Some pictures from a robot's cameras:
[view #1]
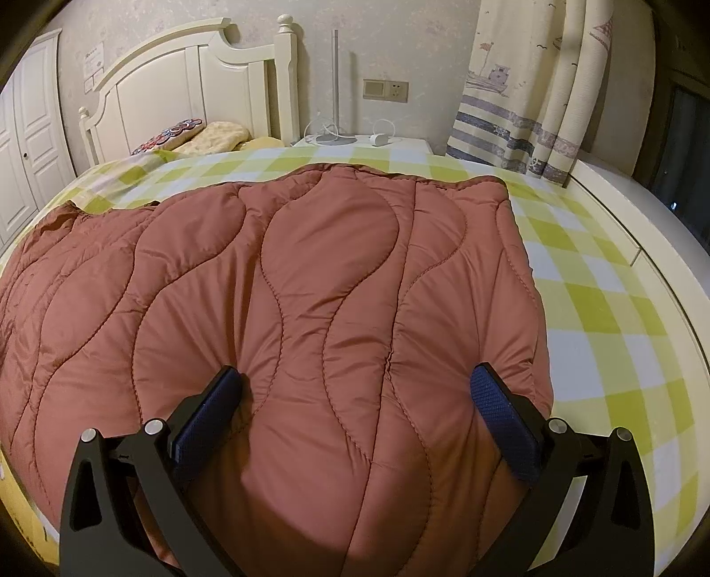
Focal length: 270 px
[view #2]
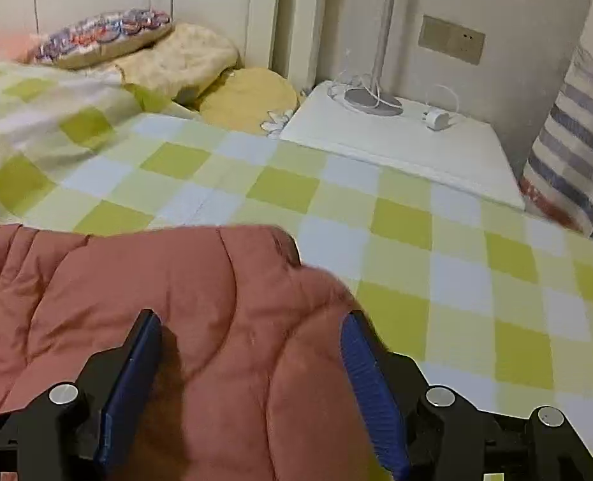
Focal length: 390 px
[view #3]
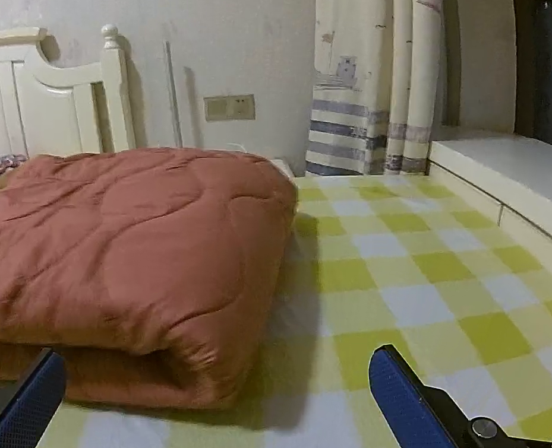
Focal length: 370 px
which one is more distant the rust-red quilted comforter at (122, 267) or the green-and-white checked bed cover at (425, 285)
the green-and-white checked bed cover

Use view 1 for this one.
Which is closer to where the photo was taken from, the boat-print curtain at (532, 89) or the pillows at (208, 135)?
the boat-print curtain

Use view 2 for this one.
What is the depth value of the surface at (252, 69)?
100.5cm

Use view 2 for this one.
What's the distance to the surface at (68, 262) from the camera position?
13.8cm

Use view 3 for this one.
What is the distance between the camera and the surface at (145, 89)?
119.5cm

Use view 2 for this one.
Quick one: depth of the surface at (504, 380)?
23.8cm

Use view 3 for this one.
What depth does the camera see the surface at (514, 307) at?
29.9cm

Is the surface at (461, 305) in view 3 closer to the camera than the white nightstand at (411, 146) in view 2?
yes

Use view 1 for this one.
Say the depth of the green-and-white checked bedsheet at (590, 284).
19.9cm

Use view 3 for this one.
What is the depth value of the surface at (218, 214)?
24.3cm

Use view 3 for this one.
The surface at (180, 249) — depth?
20.1cm

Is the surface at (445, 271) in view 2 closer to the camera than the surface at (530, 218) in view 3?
yes

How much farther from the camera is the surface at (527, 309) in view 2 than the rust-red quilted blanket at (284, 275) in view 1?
16.4cm

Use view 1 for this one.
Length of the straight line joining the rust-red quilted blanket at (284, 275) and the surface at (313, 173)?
9.4cm

